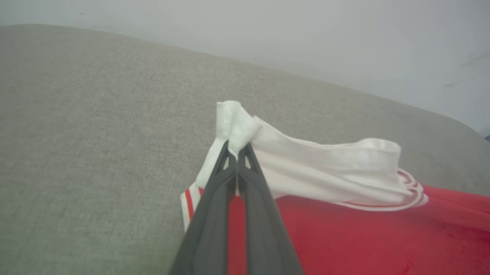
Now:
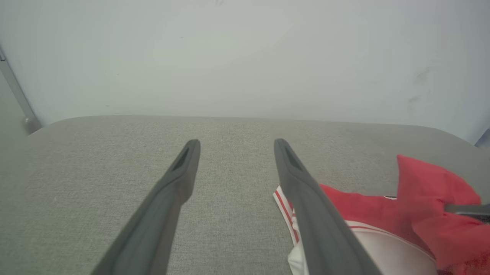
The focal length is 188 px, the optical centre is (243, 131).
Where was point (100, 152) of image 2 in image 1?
[60, 91]
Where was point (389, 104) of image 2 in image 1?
[424, 85]
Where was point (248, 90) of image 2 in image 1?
[274, 30]
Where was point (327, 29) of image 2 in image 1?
out of view
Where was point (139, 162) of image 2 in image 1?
[123, 119]
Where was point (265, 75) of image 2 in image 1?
[302, 13]
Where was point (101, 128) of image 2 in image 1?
[65, 49]
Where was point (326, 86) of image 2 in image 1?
[369, 46]
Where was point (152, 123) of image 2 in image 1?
[143, 54]
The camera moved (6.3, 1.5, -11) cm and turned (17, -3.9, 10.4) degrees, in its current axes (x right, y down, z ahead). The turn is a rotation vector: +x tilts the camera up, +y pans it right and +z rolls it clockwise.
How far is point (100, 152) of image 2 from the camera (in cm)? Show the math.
Match in image 1: (60, 91)
Lens distortion: too large to triangulate
Estimated depth ≈ 31.7 cm
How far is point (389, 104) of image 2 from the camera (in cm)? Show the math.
Match in image 1: (424, 85)
Lens distortion: too large to triangulate
Estimated depth ≈ 70.4 cm
